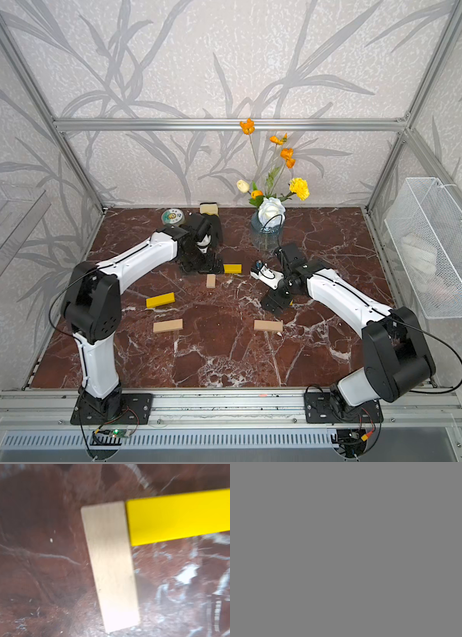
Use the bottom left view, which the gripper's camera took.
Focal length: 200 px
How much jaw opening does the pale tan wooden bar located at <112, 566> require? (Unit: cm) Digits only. 3.0
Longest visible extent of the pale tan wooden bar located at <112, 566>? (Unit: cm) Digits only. 8.9
